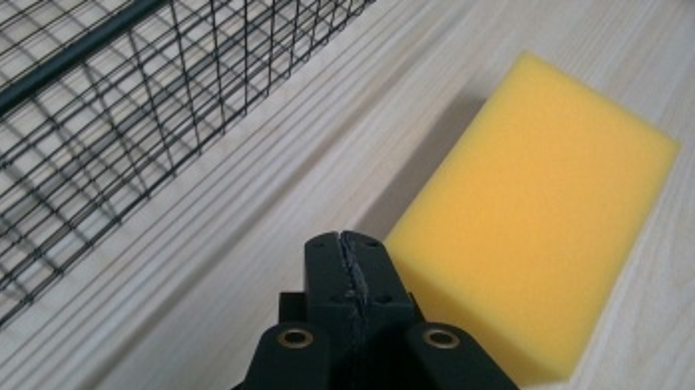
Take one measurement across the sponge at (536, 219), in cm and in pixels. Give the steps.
True size ~ 6.9 cm
Endpoints: (447, 156), (617, 277)
Apparent size = sqrt((617 - 447)**2 + (277 - 156)**2) = 209 px
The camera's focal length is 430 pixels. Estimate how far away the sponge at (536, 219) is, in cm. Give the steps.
Distance = focal length * true size / apparent size = 430 * 6.9 / 209 = 14.2 cm
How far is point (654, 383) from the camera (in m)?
0.163
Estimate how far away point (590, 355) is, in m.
0.164
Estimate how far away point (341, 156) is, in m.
0.181
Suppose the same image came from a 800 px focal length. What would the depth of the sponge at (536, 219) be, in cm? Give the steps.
Distance = focal length * true size / apparent size = 800 * 6.9 / 209 = 26.4 cm
